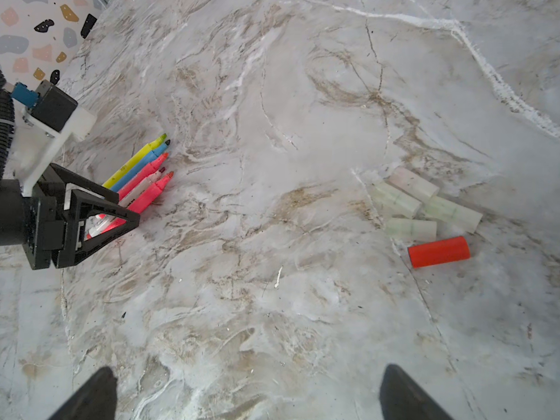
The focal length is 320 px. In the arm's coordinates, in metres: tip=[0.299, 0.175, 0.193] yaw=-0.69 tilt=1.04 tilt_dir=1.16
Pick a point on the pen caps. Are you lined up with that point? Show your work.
Pen caps: pixel (438, 252)
Going straight down, the gripper lands at: (348, 387)
Gap right in the picture ≈ 0.080 m
Gap up in the picture ≈ 0.080 m
Picture right, in the arm's axes = (cos(yaw), sin(yaw)) = (cos(-0.69), sin(-0.69)) = (0.771, -0.637)
Picture up, in the arm's axes = (-sin(yaw), cos(yaw)) = (0.637, 0.771)
Move = gap right × picture right + gap up × picture up = 0.080 × (0.771, -0.637) + 0.080 × (0.637, 0.771) = (0.113, 0.011) m
Target = tip + move = (0.299, 0.175) + (0.113, 0.011) = (0.412, 0.186) m
Length of the move = √(0.113² + 0.011²) = 0.114 m
Lined up (within 0.02 m)? 0.114 ≥ 0.02, so no
